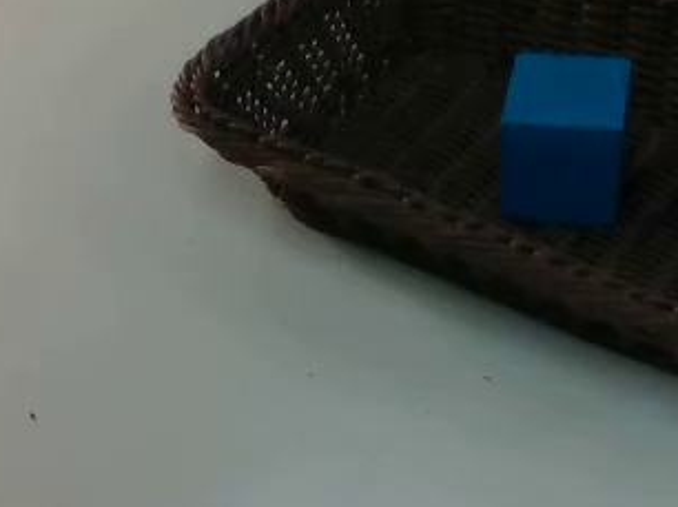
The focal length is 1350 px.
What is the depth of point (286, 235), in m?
0.60
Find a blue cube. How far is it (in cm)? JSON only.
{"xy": [566, 109], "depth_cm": 54.5}
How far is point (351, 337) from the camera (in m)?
0.56
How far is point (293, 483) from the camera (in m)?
0.51
